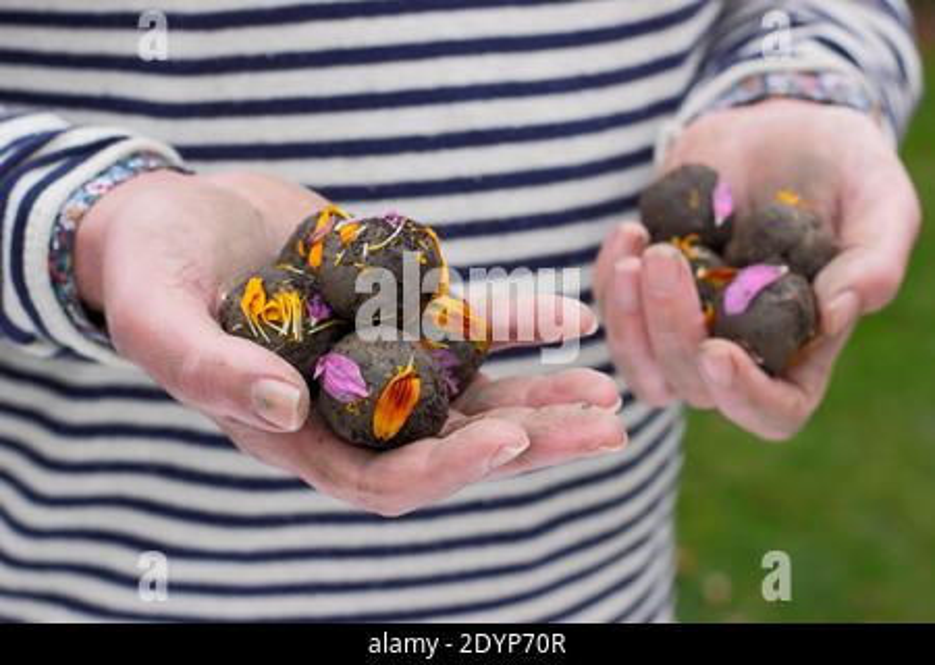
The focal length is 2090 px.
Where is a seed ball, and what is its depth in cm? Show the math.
Pixel: (381, 391)
Opposite edges: (316, 375), (447, 412)
Size in pixels = √((447 - 316)² + (412 - 375)²) = 136 px
Real size ≈ 4.0 cm
Depth = focal length · real size / size in pixels = 2090 · 4.0 / 136 = 61.5 cm
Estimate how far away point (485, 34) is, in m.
0.671
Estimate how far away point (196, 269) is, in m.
0.609
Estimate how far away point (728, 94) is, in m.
0.738
